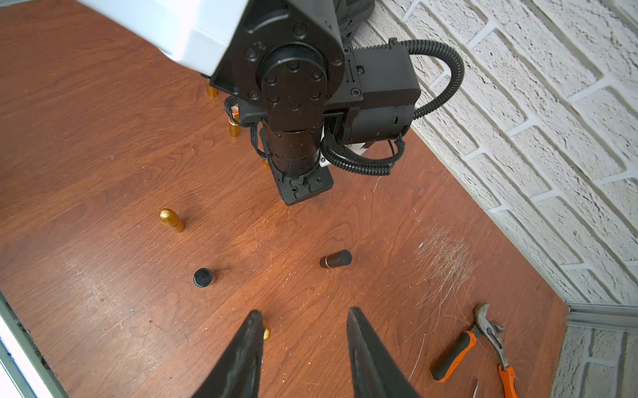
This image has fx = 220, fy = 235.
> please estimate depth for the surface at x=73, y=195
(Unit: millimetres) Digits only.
304
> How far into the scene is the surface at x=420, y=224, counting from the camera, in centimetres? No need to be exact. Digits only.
46
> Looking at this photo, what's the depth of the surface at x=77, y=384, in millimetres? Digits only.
253
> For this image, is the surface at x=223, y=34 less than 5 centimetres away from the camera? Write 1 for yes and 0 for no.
0
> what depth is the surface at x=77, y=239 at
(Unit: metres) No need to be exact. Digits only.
0.29
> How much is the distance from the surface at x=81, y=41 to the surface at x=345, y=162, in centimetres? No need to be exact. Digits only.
48
